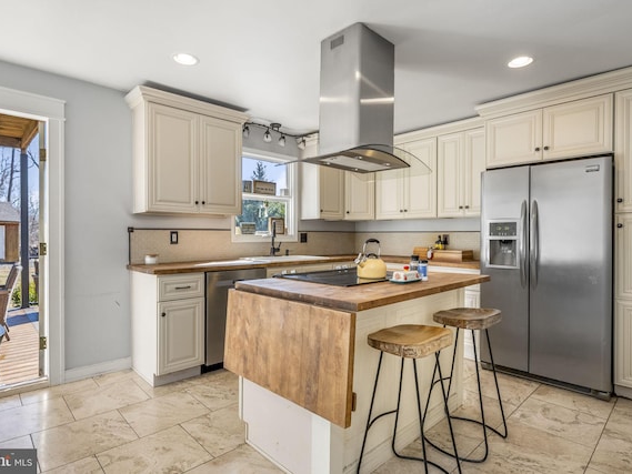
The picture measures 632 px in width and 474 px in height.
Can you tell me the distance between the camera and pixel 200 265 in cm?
312

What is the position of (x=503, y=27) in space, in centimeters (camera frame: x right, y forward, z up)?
(113, 224, 127)

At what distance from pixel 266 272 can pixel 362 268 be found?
1.40 m

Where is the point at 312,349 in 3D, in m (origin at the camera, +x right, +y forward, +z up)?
(-0.02, 1.68, -0.51)

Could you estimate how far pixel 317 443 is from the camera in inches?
67.7

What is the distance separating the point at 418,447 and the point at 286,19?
2614 millimetres

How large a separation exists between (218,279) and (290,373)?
164 centimetres

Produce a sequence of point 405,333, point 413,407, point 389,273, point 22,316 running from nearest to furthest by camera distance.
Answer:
point 405,333, point 413,407, point 389,273, point 22,316

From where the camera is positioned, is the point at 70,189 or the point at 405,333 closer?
the point at 405,333

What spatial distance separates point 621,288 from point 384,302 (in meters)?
2.26

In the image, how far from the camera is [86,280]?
3.09 m

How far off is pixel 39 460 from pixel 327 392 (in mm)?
1651

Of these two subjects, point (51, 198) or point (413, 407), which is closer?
point (413, 407)

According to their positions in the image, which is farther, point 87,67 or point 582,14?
point 87,67

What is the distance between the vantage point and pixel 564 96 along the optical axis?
3.02m

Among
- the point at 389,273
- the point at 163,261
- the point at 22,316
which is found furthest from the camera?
the point at 22,316

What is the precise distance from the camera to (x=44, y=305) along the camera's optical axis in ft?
9.77

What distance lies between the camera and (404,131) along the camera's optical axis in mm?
4412

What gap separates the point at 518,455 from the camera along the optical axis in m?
2.06

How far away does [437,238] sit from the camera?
442 centimetres

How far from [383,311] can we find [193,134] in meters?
2.41

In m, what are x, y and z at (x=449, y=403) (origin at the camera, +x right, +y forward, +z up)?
(0.90, 2.52, -1.13)

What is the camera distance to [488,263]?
3.31 metres
